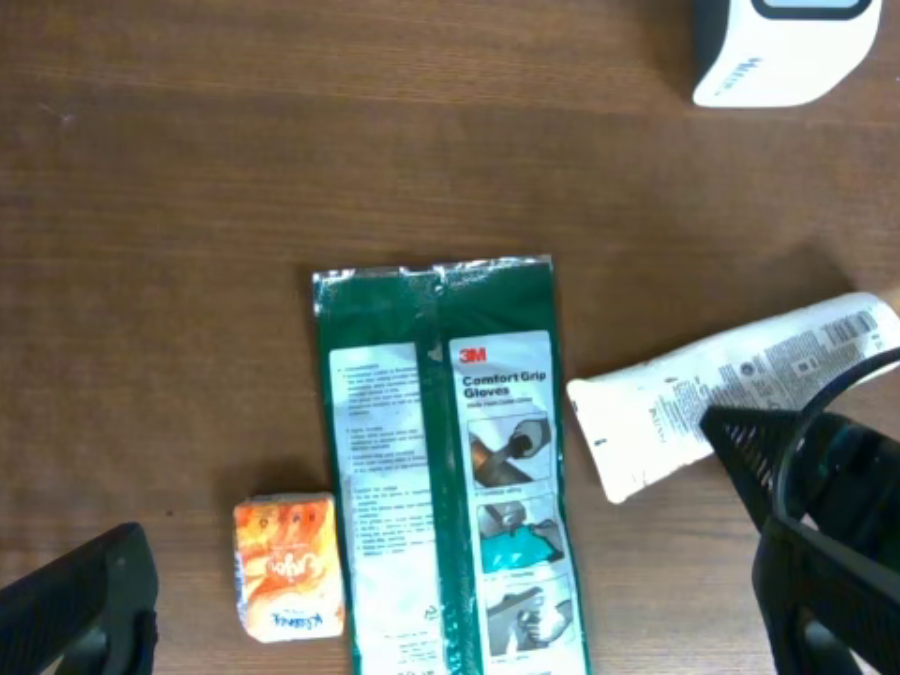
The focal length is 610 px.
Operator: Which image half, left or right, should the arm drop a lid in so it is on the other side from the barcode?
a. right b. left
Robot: b.
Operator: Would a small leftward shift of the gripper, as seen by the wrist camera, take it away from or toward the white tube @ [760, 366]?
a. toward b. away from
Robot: b.
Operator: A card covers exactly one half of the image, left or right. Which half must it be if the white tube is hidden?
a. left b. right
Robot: b.
